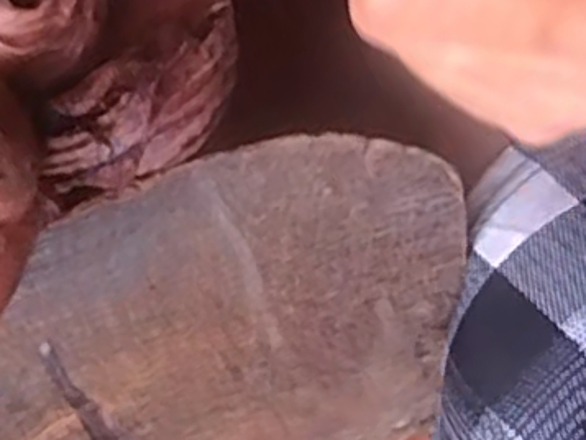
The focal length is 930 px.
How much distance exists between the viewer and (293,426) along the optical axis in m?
0.308

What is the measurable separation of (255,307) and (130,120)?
7.6 cm

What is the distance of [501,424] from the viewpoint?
254mm

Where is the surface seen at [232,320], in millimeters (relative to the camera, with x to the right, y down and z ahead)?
(-18, 29, 269)

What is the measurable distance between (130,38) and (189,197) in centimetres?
4.7

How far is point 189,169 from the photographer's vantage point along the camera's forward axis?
9.60 inches

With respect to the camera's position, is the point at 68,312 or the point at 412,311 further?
the point at 412,311

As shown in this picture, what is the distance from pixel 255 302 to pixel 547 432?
8.7 cm

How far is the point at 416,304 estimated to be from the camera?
28.7cm

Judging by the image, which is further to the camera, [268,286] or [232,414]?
[232,414]

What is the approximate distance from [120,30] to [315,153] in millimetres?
62

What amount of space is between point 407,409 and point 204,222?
0.116 meters

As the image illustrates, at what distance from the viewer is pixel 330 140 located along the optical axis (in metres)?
0.252

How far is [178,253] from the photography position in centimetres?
25.3

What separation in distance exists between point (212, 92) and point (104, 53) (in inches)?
1.37

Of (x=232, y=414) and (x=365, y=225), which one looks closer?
(x=365, y=225)

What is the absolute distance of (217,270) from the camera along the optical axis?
0.850 feet

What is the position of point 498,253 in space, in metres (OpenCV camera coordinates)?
(0.060, 0.010, 0.275)

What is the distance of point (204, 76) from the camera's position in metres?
0.237

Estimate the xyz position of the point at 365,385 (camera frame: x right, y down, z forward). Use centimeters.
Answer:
(2.4, 5.4, 30.4)

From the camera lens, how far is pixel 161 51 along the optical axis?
219 mm
